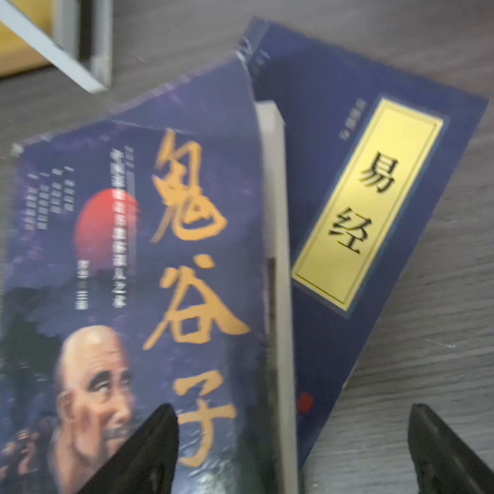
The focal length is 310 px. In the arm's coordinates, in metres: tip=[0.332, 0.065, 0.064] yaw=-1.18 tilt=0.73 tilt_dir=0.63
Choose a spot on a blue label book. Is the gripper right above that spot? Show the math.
Blue label book: pixel (368, 212)
Spot straight below the gripper: (308, 392)
Offset right in the image ≈ 0.029 m
Offset up in the image ≈ 0.071 m
Image right, in the arm's axes = (cos(yaw), sin(yaw)) = (cos(-1.18), sin(-1.18)) = (0.381, -0.925)
Image up, in the arm's axes = (-sin(yaw), cos(yaw)) = (0.925, 0.381)
Move = offset right · image right + offset up · image up = 0.029 · (0.381, -0.925) + 0.071 · (0.925, 0.381) = (0.077, 0.000) m
Goal = tip + move = (0.332, 0.065) + (0.077, 0.000) = (0.409, 0.065) m
Distance to move = √(0.077² + 0.000²) = 0.077 m
Lined up (within 0.02 m)? 0.077 ≥ 0.02, so no
